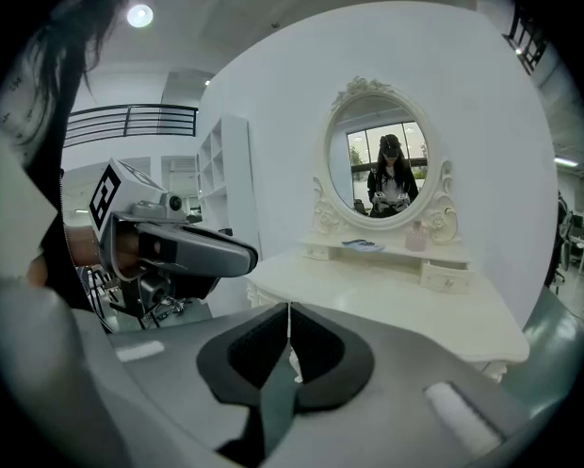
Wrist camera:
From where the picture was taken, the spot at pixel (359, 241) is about 58 centimeters away.
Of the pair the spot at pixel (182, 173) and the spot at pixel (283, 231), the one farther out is the spot at pixel (182, 173).
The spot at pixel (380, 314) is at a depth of 29 centimeters.
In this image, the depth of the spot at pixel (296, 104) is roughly 69 centimeters.
